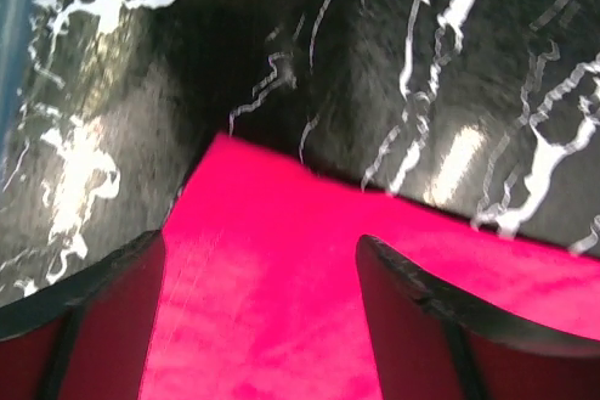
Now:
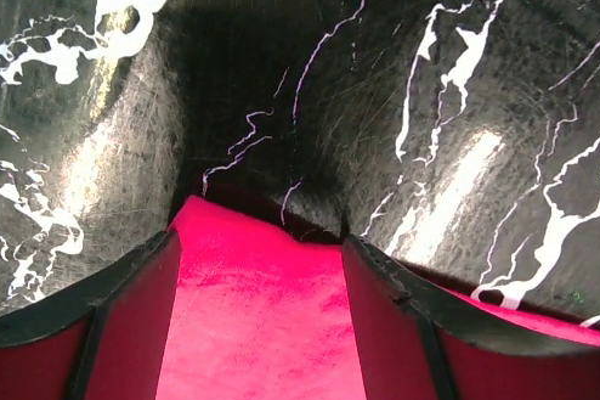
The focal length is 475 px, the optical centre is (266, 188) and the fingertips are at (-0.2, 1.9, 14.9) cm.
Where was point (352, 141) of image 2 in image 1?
[362, 81]
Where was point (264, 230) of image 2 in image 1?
[284, 165]
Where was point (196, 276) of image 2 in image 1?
[221, 214]
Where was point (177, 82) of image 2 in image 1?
[208, 29]
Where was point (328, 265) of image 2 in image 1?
[343, 198]
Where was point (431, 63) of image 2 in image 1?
[430, 7]
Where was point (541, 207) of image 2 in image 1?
[529, 139]
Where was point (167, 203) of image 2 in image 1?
[196, 144]
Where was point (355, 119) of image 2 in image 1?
[364, 60]
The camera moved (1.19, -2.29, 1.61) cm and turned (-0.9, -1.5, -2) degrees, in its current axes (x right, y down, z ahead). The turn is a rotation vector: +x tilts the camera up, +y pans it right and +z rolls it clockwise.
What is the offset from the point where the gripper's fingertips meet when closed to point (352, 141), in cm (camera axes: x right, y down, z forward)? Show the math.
Match in image 1: (362, 81)
Lens distortion: small
Corrected for the turn = (362, 81) rotated by (0.9, 1.5, 2) degrees = (379, 76)
Disparity in y = 76 − 141 = -65 px
Pixels from centre = 76 − 188 = -112 px
Depth = (focal length × move down − pixels from centre × move ahead) ÷ disparity = (475 × (-2.29) − (-112) × 1.61) ÷ (-65) = (-1087.75 − (-180.32)) ÷ (-65) = -907.43 ÷ (-65) = 14.0 cm
Right of the camera = (x − centre x) × depth ÷ focal length = (352 − 266) × 14.0 ÷ 475 = 2.5 cm
Down from the camera = (y − centre y) × depth ÷ focal length = (141 − 188) × 14.0 ÷ 475 = -1.4 cm
From the fingertips = (right, down, depth) − fingertips = (2.5, -1.4, 14.0) − (-0.2, 1.9, 14.9) = (2.7, -3.3, -0.9) cm
Between the fingers? no
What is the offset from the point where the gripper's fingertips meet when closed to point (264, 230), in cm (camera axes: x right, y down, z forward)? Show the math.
Match in image 1: (284, 165)
Lens distortion: small
Corrected for the turn = (284, 165) rotated by (0.9, 1.5, 2) degrees = (297, 158)
Disparity in y = 158 − 230 = -72 px
Pixels from centre = 158 − 188 = -30 px
Depth = (focal length × move down − pixels from centre × move ahead) ÷ disparity = (475 × (-2.29) − (-30) × 1.61) ÷ (-72) = (-1087.75 − (-48.3)) ÷ (-72) = -1039.45 ÷ (-72) = 14.4 cm
Right of the camera = (x − centre x) × depth ÷ focal length = (264 − 266) × 14.4 ÷ 475 = -0.1 cm
Down from the camera = (y − centre y) × depth ÷ focal length = (230 − 188) × 14.4 ÷ 475 = 1.3 cm
From the fingertips = (right, down, depth) − fingertips = (-0.1, 1.3, 14.4) − (-0.2, 1.9, 14.9) = (0.1, -0.6, -0.5) cm
Between the fingers? yes
